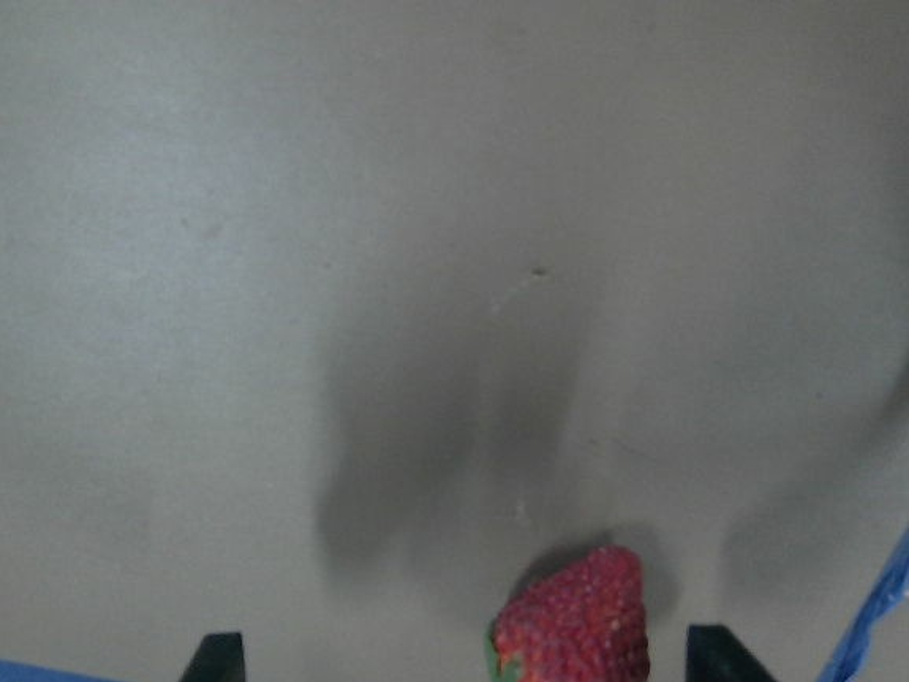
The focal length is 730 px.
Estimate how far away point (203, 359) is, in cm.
14.1
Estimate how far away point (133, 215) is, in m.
0.130
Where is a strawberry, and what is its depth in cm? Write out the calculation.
Location: (574, 643)
Opposite edges: (489, 650), (646, 635)
Size in pixels = √((646 - 489)² + (650 - 635)²) = 158 px
True size ≈ 3.1 cm
Distance = focal length · true size / size in pixels = 730 · 3.1 / 158 = 14.3 cm
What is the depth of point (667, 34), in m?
0.112
